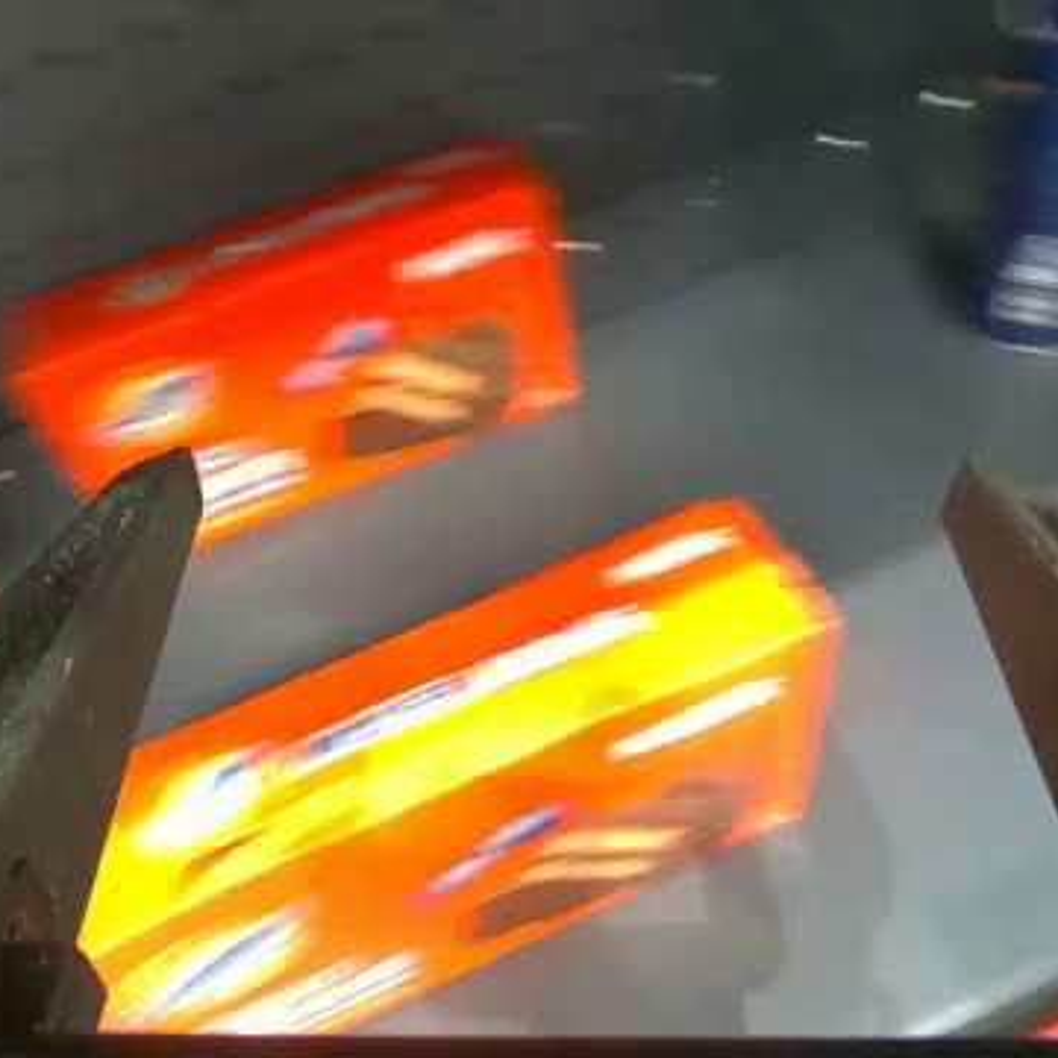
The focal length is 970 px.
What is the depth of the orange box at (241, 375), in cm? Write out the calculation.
True size ≈ 18.2 cm
Edge pixels: (49, 446), (557, 261)
Apparent size = √((557 − 49)² + (446 − 261)²) = 541 px
Depth = focal length × true size ÷ apparent size = 970 × 18.2 ÷ 541 = 32.6 cm
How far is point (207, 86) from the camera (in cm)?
29.8
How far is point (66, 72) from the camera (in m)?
0.279
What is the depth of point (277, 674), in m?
0.332
